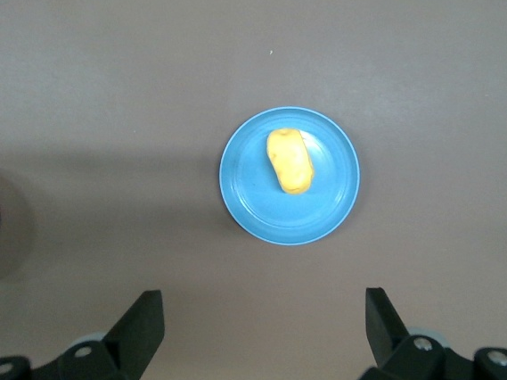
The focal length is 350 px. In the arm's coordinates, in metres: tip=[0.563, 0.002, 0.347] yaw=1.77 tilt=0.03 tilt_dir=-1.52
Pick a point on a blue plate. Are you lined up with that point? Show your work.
Blue plate: at (282, 218)
Going straight down, the gripper lands at: (284, 189)
Offset right in the picture ≈ -0.006 m
Offset up in the picture ≈ -0.049 m
Picture right, in the arm's axes = (cos(yaw), sin(yaw)) = (cos(1.77), sin(1.77)) = (-0.198, 0.980)
Picture up, in the arm's axes = (-sin(yaw), cos(yaw)) = (-0.980, -0.198)
Move = offset right × picture right + offset up × picture up = -0.006 × (-0.198, 0.980) + (-0.049) × (-0.980, -0.198) = (0.049, 0.004) m
New position = tip + move = (0.563, 0.002) + (0.049, 0.004) = (0.612, 0.006) m
Length of the move = √(0.049² + 0.004²) = 0.049 m
Lined up (within 0.02 m)? 0.049 ≥ 0.02, so no
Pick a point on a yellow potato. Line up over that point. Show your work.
Yellow potato: at (288, 154)
Going straight down, the gripper lands at: (284, 189)
Offset right in the picture ≈ 0.005 m
Offset up in the picture ≈ 0.047 m
Picture right, in the arm's axes = (cos(yaw), sin(yaw)) = (cos(1.77), sin(1.77)) = (-0.198, 0.980)
Picture up, in the arm's axes = (-sin(yaw), cos(yaw)) = (-0.980, -0.198)
Move = offset right × picture right + offset up × picture up = 0.005 × (-0.198, 0.980) + 0.047 × (-0.980, -0.198) = (-0.047, -0.004) m
New position = tip + move = (0.563, 0.002) + (-0.047, -0.004) = (0.516, -0.002) m
Length of the move = √((-0.047)² + (-0.004)²) = 0.047 m
Lined up to begin with (within 0.02 m)? 0.047 ≥ 0.02, so no
